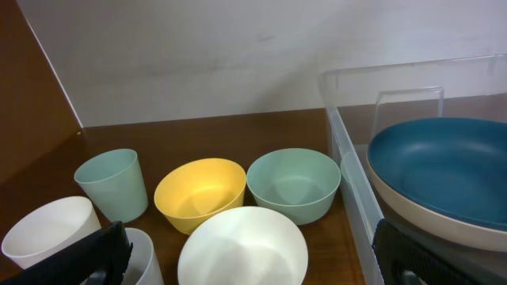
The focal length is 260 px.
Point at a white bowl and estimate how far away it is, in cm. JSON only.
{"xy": [245, 249], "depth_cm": 28.4}
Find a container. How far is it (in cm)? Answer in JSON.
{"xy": [200, 190], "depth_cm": 38.8}
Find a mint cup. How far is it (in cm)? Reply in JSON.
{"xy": [295, 175], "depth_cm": 38.9}
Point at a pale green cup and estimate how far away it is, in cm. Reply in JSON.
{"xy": [120, 198], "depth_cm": 32.6}
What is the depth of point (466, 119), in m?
0.349
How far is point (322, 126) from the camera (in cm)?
53.1
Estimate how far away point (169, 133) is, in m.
0.597
